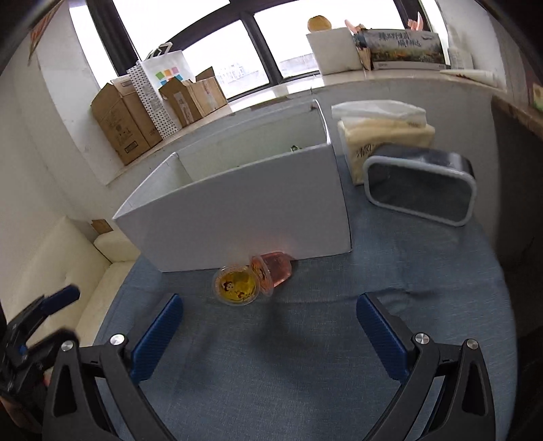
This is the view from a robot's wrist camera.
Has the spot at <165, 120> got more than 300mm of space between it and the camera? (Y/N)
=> Y
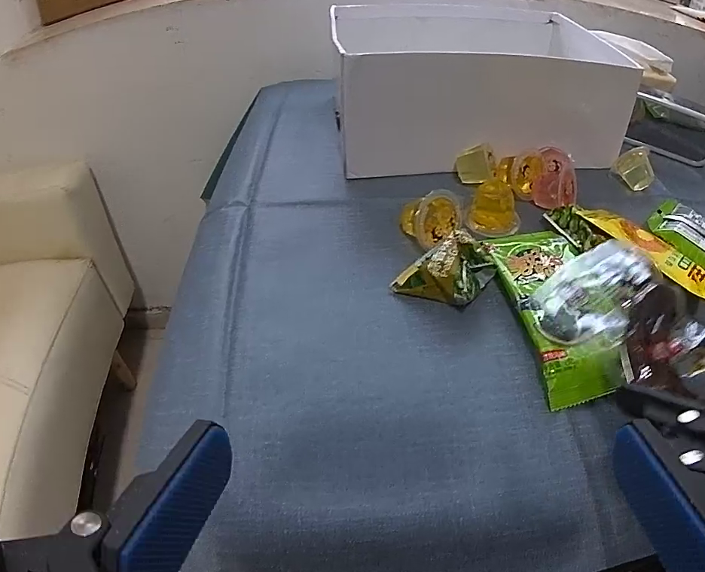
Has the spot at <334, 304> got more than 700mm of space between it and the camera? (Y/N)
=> N
